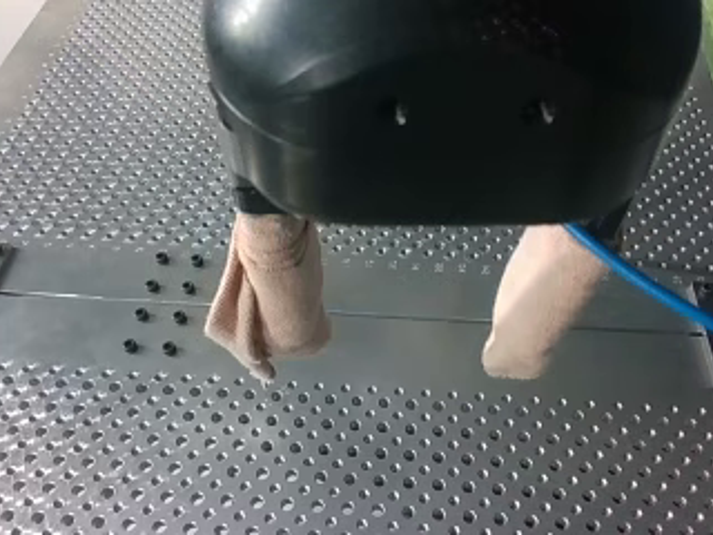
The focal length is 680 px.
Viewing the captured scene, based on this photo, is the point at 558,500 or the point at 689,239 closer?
the point at 558,500

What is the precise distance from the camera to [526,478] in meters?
0.457

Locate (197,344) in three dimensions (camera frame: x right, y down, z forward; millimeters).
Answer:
(-125, 60, 532)

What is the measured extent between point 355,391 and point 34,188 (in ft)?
1.231

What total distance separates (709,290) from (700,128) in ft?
0.758

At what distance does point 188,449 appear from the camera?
18.69 inches

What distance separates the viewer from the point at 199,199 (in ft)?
2.102

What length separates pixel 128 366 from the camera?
0.520 metres

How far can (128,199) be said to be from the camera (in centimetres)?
64.0

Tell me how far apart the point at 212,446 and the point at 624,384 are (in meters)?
0.308

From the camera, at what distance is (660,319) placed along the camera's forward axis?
544 millimetres

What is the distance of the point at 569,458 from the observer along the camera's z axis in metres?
0.466

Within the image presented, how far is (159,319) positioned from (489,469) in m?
0.282

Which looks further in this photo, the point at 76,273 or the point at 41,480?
the point at 76,273

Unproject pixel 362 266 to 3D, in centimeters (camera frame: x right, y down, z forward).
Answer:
(0.5, -0.1, 58.3)

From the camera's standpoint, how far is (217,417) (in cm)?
49.4

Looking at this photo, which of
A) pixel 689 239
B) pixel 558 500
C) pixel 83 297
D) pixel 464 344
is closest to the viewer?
pixel 558 500

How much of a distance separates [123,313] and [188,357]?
0.073 m

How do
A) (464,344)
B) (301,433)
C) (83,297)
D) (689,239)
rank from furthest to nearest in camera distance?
(689,239), (83,297), (464,344), (301,433)

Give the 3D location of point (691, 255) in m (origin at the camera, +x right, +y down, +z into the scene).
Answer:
(0.294, -0.011, 0.589)

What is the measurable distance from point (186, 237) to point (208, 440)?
20.1cm

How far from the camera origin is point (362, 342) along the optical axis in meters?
0.532

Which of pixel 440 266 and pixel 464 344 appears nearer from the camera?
pixel 464 344
